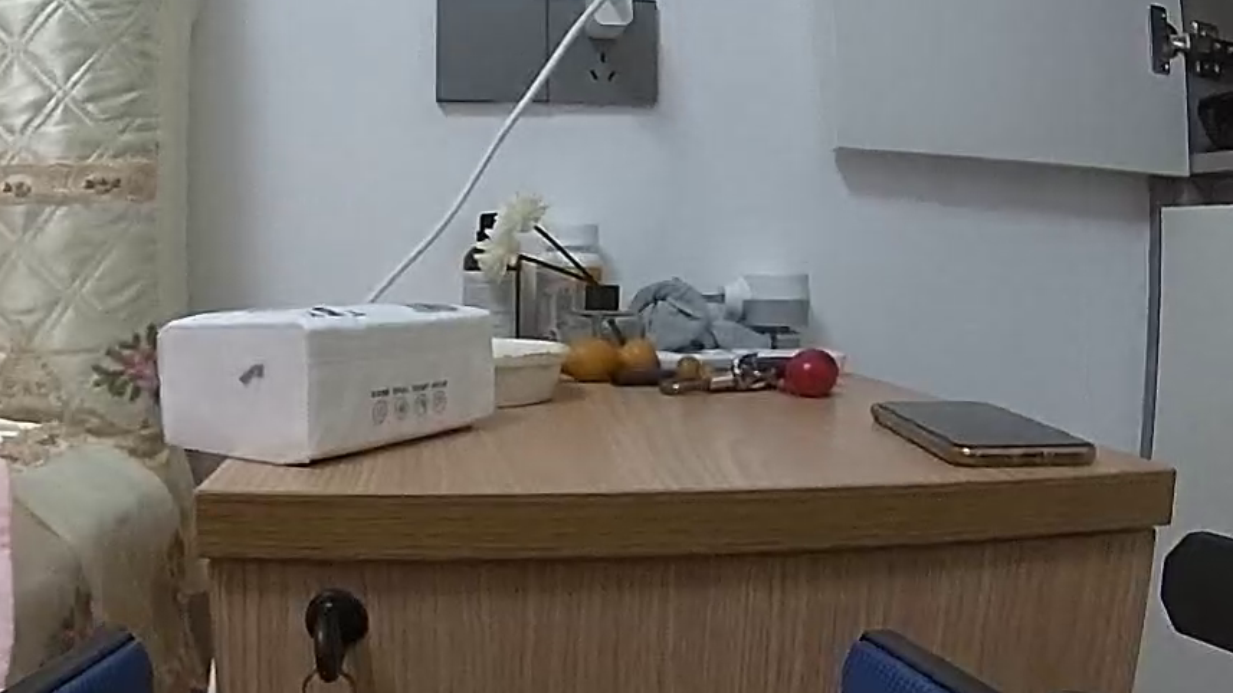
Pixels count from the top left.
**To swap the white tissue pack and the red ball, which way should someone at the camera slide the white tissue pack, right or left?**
right

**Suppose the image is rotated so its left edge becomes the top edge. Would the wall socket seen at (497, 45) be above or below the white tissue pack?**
below

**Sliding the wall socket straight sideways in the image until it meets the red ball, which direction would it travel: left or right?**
right

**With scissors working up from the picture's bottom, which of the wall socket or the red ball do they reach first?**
the red ball

